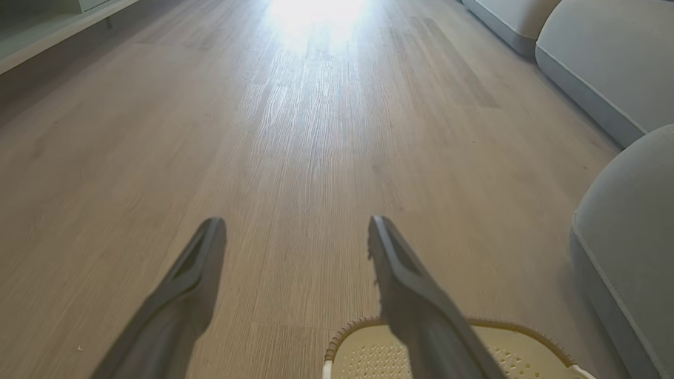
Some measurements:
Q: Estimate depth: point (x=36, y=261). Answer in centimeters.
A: Roughly 60 cm.
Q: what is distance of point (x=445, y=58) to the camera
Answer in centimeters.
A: Approximately 160 cm.
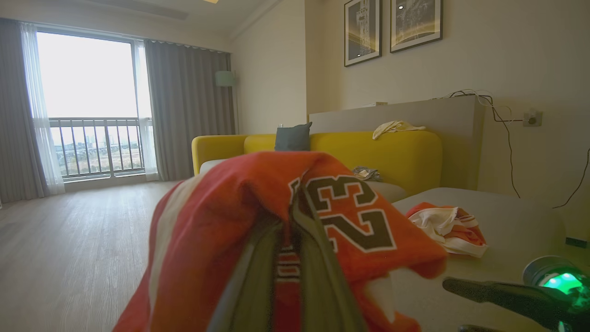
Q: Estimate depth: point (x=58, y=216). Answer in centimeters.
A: Roughly 180 cm.
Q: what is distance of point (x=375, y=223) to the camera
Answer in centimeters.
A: Approximately 9 cm.
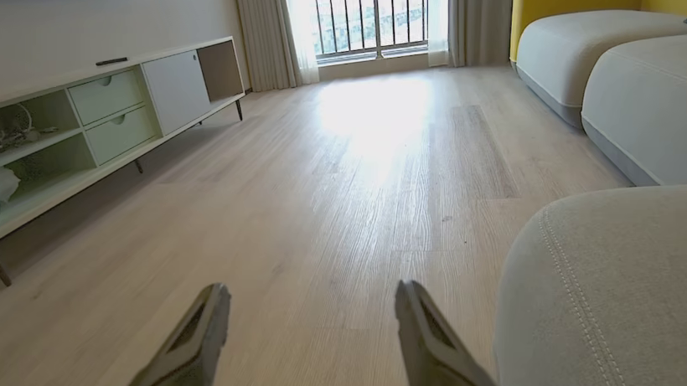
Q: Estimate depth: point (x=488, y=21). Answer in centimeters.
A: Roughly 318 cm.
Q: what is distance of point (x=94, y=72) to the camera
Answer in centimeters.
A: Approximately 142 cm.
